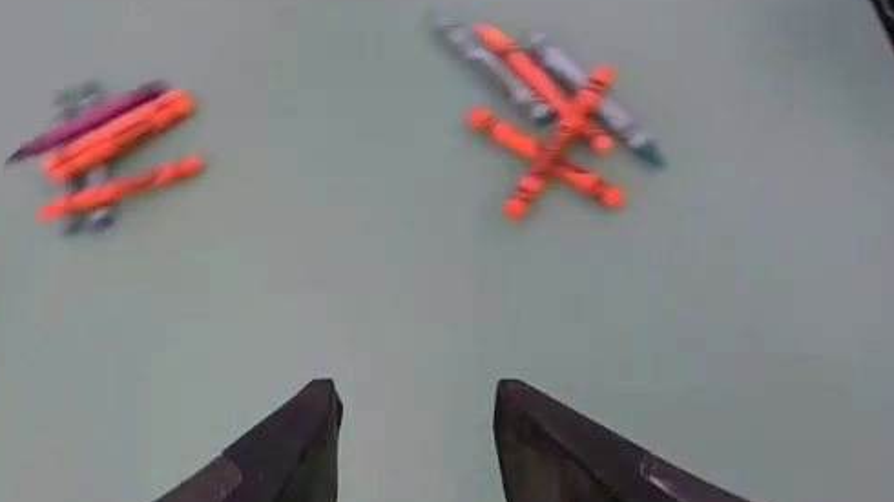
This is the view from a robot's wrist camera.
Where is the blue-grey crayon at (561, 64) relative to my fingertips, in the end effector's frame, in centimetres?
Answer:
Measured from the fingertips in the end effector's frame, the blue-grey crayon at (561, 64) lies 8.4 cm to the right, 6.7 cm up and 20.7 cm forward.
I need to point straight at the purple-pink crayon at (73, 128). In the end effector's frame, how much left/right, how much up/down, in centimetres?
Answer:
It's 17.3 cm to the left and 3.6 cm up in the gripper's frame.
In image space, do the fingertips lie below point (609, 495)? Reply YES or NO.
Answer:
NO.
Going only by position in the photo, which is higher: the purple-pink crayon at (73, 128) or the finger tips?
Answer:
In the photo, the purple-pink crayon at (73, 128) appears higher than the finger tips.
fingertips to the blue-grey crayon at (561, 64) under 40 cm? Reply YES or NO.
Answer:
YES.
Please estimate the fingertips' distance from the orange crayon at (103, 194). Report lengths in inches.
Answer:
Looks like 10.6 in.
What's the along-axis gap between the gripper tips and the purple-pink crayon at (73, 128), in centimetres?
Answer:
Estimated 24.8 cm.
